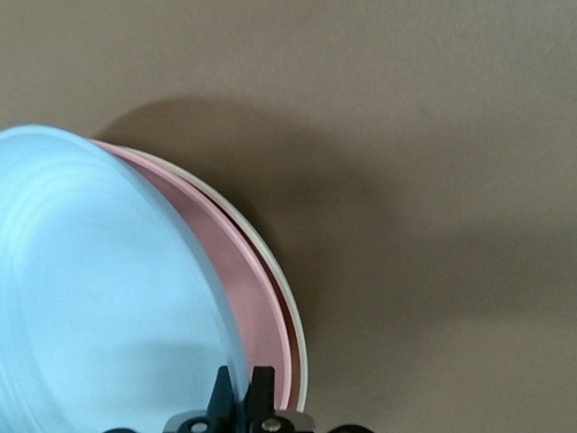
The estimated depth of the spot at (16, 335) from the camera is 23 cm.
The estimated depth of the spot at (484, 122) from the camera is 17 cm.
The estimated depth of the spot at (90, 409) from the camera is 23 cm.
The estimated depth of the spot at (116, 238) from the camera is 20 cm.
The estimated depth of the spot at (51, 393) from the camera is 23 cm.
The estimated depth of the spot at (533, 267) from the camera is 17 cm.
